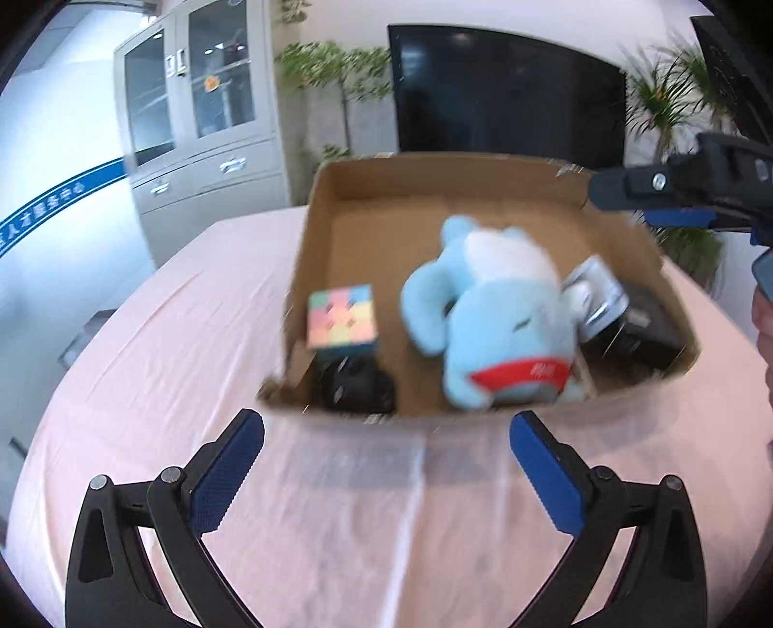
Give your best guess for how wide the pastel puzzle cube is.
A: 5.5 cm
B: 1.3 cm
C: 0.6 cm
D: 2.7 cm
Answer:
A
If you stretched a string from the open cardboard box at x=435, y=162 straight to the pink cloth at x=193, y=363, how long would it be?
A: 41.5 cm
B: 139.7 cm
C: 256.3 cm
D: 76.2 cm
Answer:
A
If I'm looking through this camera, how far away is the light blue plush toy?
A: 41.5 cm
B: 9.6 cm
C: 4.6 cm
D: 20.0 cm
Answer:
D
How far off is the light blue plush toy at x=508, y=314 from the grey cabinet at x=203, y=121?
A: 144.7 cm
B: 78.9 cm
C: 265.4 cm
Answer:
A
Not the pixel distance, the real one: how far is the dark screen at x=508, y=92 from the pastel puzzle cube at x=343, y=317?
A: 49.7 cm
B: 76.9 cm
C: 119.0 cm
D: 32.1 cm
Answer:
C
